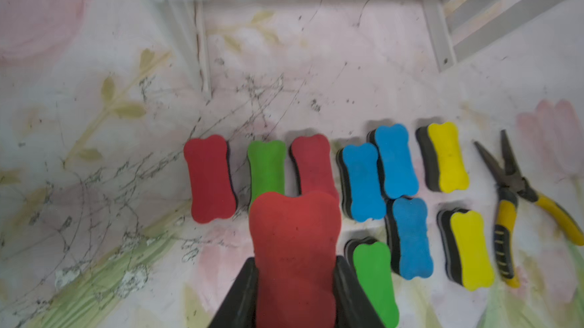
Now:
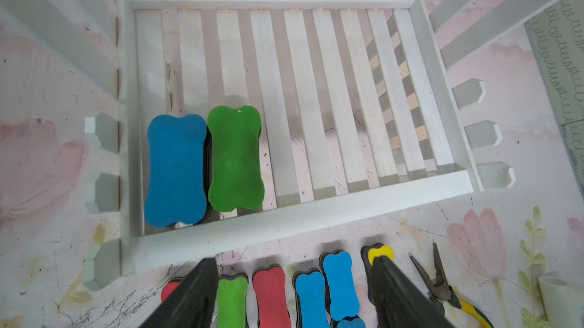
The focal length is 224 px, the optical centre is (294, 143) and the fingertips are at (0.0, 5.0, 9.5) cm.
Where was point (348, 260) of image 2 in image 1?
[404, 133]
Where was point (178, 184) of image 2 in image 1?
out of view
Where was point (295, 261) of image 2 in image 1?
[339, 138]
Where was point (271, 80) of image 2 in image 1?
out of view
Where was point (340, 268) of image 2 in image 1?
[395, 142]
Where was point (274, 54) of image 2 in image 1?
out of view
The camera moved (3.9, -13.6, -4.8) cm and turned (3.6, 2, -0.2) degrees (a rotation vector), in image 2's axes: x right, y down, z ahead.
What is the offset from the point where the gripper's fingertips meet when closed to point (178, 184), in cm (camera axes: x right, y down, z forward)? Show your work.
Same point in image 1: out of view, so can't triangulate
Estimated depth ≈ 14.8 cm
Right of the camera = (x − centre x) × depth ÷ focal length = (178 − 294) × 14.8 ÷ 224 = -7.7 cm
Down from the camera = (y − centre y) × depth ÷ focal length = (184 − 143) × 14.8 ÷ 224 = 2.7 cm
From the fingertips = (right, down, depth) − fingertips = (-7.7, 2.7, 14.8) − (0.0, 5.0, 9.5) = (-7.7, -2.3, 5.3) cm
If I closed now, would that point be between the fingertips? no
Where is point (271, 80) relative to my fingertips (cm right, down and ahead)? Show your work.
Same point in image 1: out of view, so can't triangulate
Estimated depth ≈ 19.5 cm
Right of the camera ≈ -2.1 cm
Down from the camera ≈ -5.1 cm
From the fingertips = (right, down, depth) − fingertips = (-2.1, -5.1, 19.5) − (0.0, 5.0, 9.5) = (-2.1, -10.1, 10.0) cm
If I closed now, would that point be between the fingertips? no
